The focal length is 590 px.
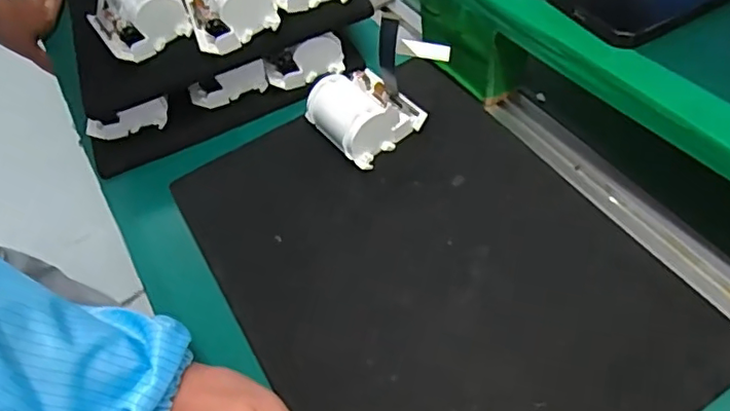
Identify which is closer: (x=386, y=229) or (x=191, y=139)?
(x=386, y=229)

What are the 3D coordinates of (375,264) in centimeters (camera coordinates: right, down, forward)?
(0.7, 4.1, 40.6)

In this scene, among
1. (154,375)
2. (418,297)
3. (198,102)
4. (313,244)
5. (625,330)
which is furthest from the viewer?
(198,102)

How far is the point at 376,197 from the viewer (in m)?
0.44

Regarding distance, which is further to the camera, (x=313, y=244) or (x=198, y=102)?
(x=198, y=102)

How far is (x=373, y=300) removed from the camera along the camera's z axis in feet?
1.28

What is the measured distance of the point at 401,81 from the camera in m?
0.52

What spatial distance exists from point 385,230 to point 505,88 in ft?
0.55

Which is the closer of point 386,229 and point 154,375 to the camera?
point 154,375

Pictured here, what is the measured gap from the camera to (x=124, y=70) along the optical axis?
0.49 m

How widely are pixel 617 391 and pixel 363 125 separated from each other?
0.801 ft

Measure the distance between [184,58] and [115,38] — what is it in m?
0.06

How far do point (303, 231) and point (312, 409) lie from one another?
13.4cm

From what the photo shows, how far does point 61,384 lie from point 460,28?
36.8 centimetres

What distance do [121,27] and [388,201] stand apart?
0.26 m

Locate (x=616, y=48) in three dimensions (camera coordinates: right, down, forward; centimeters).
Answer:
(15.8, -9.8, 36.8)

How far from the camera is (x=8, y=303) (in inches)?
11.34

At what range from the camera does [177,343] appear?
332mm

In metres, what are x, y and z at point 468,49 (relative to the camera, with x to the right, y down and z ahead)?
(0.083, -0.126, 0.473)

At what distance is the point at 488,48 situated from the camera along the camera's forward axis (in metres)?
0.45

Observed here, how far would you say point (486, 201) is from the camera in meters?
0.43

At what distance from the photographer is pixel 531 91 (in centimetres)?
50.1

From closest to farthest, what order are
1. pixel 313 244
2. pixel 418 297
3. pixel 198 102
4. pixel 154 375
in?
pixel 154 375
pixel 418 297
pixel 313 244
pixel 198 102
